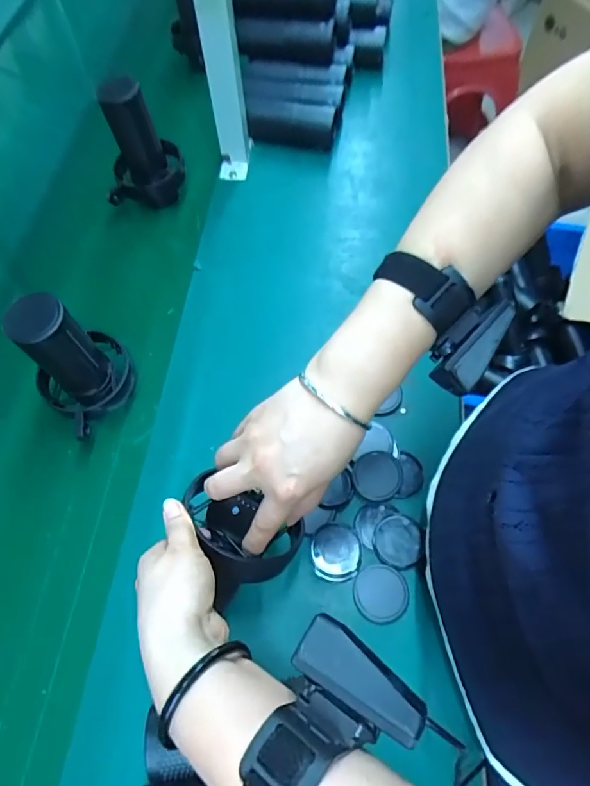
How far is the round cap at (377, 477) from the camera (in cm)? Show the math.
Edges: (377, 451), (377, 502)
Actual span ≈ 5.3 cm
Span in the image = 502 − 451 = 51 px
Focal length ≈ 500 px
Distance = focal length × actual span / span in the image = 500 × 5.3 / 51 = 52.0 cm
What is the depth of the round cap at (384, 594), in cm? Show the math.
Edges: (380, 564), (380, 625)
Actual span ≈ 5.8 cm
Span in the image = 625 − 564 = 61 px
Distance = focal length × actual span / span in the image = 500 × 5.8 / 61 = 47.5 cm
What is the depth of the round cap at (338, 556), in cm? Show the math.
Edges: (335, 523), (335, 582)
Actual span ≈ 5.8 cm
Span in the image = 582 − 523 = 59 px
Distance = focal length × actual span / span in the image = 500 × 5.8 / 59 = 49.2 cm
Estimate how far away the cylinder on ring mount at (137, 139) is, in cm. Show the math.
Edges: (131, 78), (145, 206)
Actual span ≈ 17.3 cm
Span in the image = √((145 − 131)² + (206 − 78)²) = 129 px
Distance = focal length × actual span / span in the image = 500 × 17.3 / 129 = 67.1 cm
